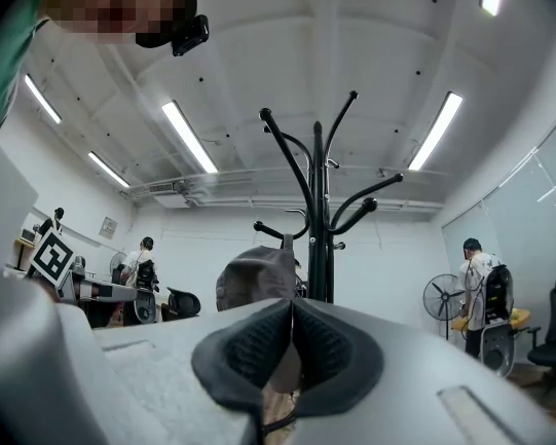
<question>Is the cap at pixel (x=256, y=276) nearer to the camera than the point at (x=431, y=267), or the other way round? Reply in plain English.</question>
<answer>It's the cap at pixel (x=256, y=276).</answer>
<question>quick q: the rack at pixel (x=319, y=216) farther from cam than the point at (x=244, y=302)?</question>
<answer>yes</answer>
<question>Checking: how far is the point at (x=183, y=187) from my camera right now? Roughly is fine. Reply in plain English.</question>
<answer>Roughly 333 cm.</answer>
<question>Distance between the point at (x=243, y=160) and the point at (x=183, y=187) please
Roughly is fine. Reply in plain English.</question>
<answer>I get 155 cm.</answer>
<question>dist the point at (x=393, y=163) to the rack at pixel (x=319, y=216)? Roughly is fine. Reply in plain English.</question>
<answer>They're about 370 cm apart.</answer>
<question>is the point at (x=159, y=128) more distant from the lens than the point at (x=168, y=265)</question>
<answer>no</answer>
